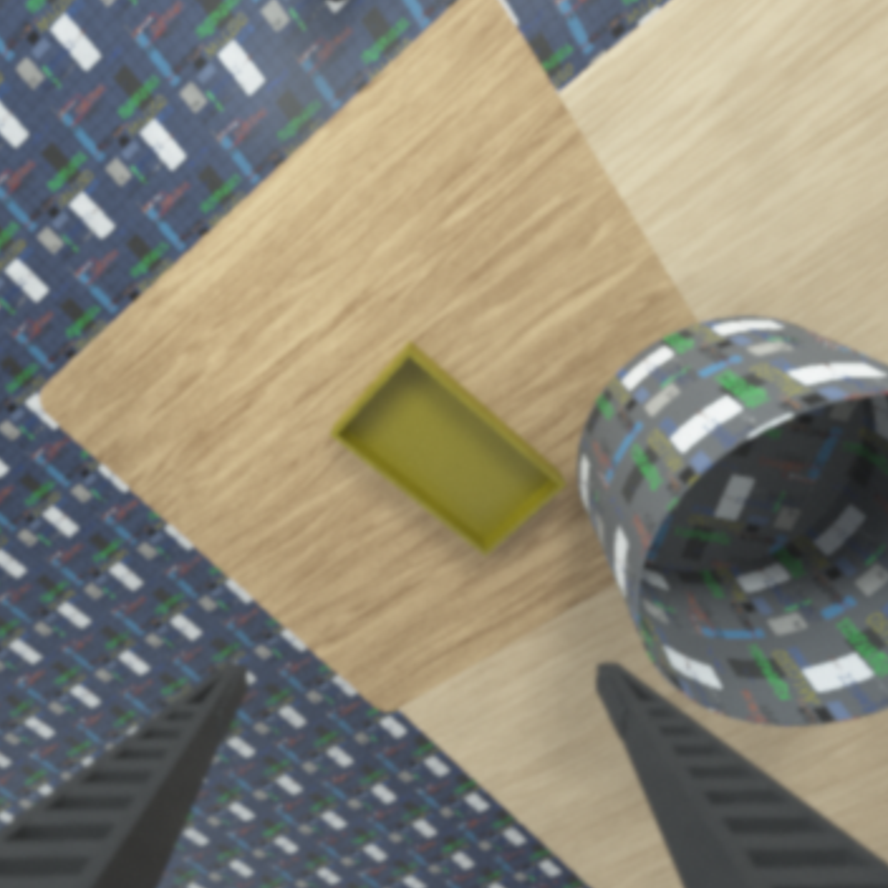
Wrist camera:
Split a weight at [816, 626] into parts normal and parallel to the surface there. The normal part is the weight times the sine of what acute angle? 0°
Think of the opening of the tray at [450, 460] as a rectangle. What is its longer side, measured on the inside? 6.4 in
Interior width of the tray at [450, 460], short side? 3.4 in
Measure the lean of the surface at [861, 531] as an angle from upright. 0°
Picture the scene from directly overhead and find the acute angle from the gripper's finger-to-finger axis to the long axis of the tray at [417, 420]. 41°
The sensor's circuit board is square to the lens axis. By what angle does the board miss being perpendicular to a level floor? 65°
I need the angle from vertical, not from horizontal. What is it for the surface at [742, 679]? 0°
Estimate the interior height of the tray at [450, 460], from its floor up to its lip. 0.8 in
